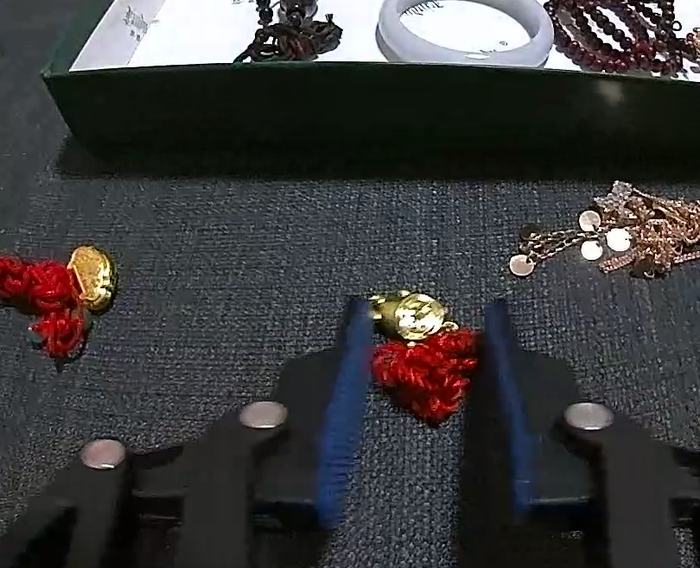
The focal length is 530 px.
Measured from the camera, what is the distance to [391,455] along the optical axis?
0.119m

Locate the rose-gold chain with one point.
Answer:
(636, 231)

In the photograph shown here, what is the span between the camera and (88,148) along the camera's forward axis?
16.7 centimetres

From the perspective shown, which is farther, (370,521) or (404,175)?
(404,175)

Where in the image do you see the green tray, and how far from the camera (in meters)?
[480, 136], 0.151 meters

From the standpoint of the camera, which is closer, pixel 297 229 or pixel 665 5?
pixel 297 229

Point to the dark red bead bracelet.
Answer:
(614,32)

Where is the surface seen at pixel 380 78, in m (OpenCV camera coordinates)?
(0.007, -0.054, 0.133)

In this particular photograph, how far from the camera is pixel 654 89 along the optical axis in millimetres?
127

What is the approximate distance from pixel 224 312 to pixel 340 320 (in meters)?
0.031

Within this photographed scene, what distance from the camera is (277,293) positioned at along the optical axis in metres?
0.141

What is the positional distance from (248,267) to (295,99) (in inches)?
1.89

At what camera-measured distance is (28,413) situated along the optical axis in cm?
12.5

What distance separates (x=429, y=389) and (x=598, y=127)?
0.094 meters

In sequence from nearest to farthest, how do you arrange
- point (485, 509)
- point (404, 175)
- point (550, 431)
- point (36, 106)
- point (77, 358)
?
point (550, 431)
point (485, 509)
point (77, 358)
point (404, 175)
point (36, 106)

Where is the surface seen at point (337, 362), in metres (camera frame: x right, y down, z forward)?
(-0.003, 0.015, 0.100)

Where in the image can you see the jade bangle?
[465,32]

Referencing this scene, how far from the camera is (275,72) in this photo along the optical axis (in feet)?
0.434

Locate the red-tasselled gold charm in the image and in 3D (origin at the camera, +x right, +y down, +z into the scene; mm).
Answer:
(422, 352), at (16, 16, 122)

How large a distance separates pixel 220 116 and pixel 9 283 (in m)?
0.082

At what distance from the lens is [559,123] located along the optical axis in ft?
0.469

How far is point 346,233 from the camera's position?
5.86 inches
